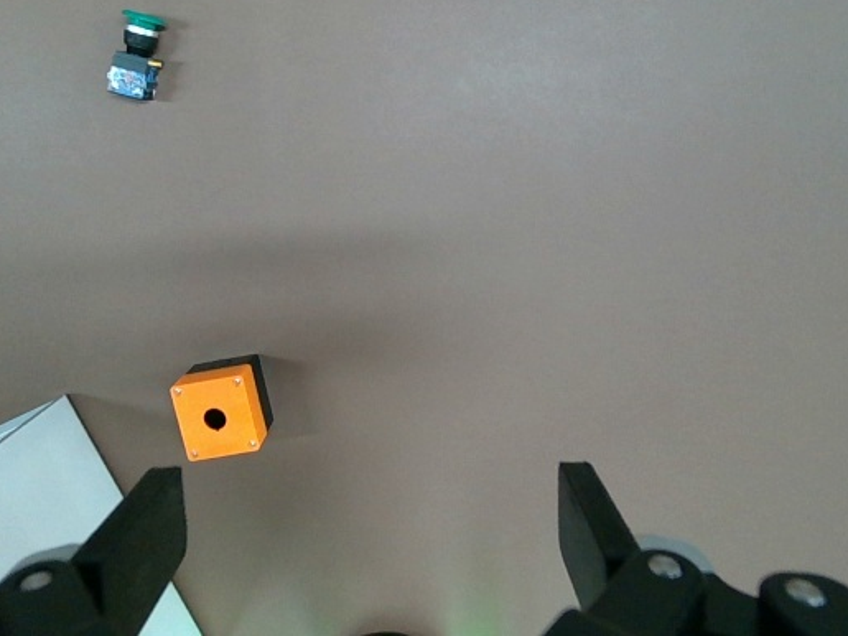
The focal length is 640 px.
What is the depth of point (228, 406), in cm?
60.5
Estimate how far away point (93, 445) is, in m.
0.677
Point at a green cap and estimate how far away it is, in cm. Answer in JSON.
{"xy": [137, 18], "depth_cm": 59.5}
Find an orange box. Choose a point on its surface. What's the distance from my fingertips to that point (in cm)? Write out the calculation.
Where the fingertips would meet: pixel (371, 475), depth ≈ 16.4 cm
Orange box: pixel (221, 404), depth ≈ 60.4 cm
Ahead = object depth − fingertip depth = 60.4 − 16.4 = 44.0 cm
Right of the fingertips ≈ -17.2 cm
Down from the fingertips ≈ 9.3 cm
Distance = √(ahead² + right² + down²) = √(44.0² + (-17.2)² + 9.3²) = 48.1 cm
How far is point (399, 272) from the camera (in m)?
0.651
